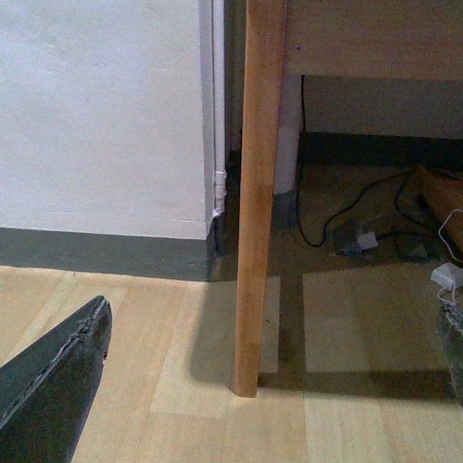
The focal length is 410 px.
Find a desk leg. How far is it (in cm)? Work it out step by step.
Position in the image: (256, 238)
Edge pixels: (241, 184), (273, 186)
Size in the image = sqrt((273 - 241)**2 + (186 - 184)**2) = 32 px
Physical size ~ 3.6 cm
Distance from the camera = focal length * physical size / size in the image = 410 * 3.6 / 32 = 46.1 cm
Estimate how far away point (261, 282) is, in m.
0.536
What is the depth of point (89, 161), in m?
0.793
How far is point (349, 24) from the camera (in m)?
0.373
